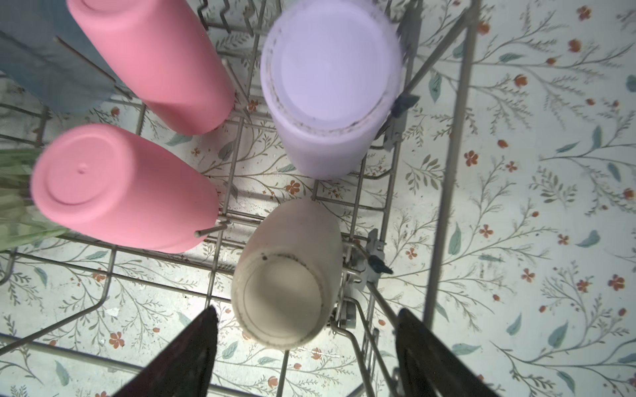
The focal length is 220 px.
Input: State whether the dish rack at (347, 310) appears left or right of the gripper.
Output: From what I can see, right.
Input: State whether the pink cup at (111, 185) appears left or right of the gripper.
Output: From what I can see, left.
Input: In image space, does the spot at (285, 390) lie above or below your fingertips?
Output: In the picture, the spot at (285, 390) is below the fingertips.
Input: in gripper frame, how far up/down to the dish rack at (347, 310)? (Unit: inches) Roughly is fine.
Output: It's 4 inches down in the gripper's frame.
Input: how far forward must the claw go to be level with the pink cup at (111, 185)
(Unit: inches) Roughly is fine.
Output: That'd be 2 inches.
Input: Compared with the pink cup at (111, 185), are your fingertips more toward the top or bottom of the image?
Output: The fingertips are closer to the bottom edge than the pink cup at (111, 185).
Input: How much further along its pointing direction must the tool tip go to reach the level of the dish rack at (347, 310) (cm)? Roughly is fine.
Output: 9 centimetres.
